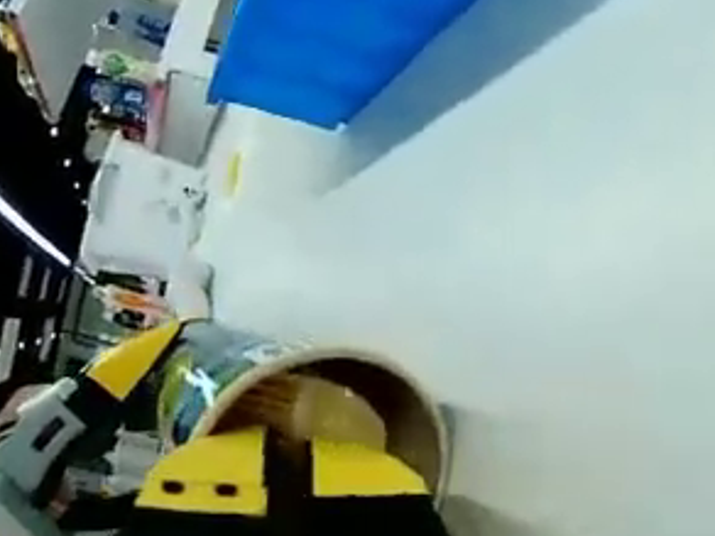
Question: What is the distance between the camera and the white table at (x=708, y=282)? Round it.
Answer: 0.07 metres

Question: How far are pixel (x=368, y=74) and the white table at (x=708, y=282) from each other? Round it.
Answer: 0.18 metres

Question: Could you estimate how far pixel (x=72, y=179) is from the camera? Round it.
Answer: 5.54 metres

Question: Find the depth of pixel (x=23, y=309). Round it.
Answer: 5.36 metres

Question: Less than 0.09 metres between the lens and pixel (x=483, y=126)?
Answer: no

